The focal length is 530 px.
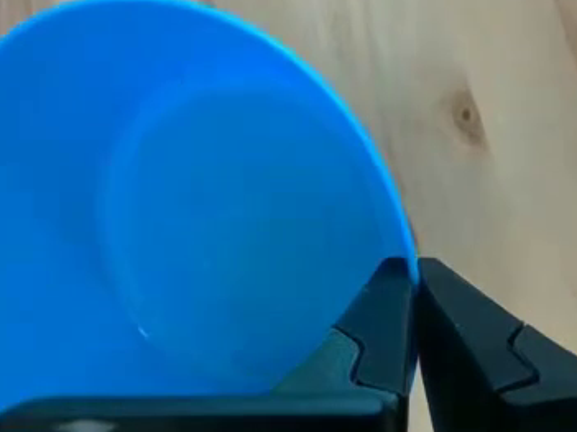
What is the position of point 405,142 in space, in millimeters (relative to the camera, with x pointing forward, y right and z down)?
(168, 38, -24)

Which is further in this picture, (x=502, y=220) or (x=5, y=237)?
(x=502, y=220)

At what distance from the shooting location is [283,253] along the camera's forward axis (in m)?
0.14

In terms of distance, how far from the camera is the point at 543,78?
6.01 inches

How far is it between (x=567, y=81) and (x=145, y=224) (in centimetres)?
12.9

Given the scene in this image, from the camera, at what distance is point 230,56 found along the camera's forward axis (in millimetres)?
126

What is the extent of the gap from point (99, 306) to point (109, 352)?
1.2 centimetres

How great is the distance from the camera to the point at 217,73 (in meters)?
0.13

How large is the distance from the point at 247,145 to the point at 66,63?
4.4 cm

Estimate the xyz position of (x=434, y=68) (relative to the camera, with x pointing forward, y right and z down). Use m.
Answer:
(0.164, 0.046, -0.047)

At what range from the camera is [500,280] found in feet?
0.52

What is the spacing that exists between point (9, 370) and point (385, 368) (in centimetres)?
10.1

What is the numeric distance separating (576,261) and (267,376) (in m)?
0.10

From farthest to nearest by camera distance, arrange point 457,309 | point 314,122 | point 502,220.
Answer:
point 502,220 → point 314,122 → point 457,309

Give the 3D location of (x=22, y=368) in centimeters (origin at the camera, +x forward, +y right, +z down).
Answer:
(13.3, -5.9, 3.4)

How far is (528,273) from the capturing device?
6.12 inches

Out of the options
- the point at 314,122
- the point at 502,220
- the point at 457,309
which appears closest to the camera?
the point at 457,309

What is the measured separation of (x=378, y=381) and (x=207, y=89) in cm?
9.7

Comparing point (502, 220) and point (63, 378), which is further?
point (502, 220)

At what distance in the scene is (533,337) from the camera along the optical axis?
0.226 feet

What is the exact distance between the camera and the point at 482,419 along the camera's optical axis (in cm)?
6.3

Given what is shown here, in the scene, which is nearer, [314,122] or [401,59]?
[314,122]

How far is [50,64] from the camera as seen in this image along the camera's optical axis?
4.90 inches
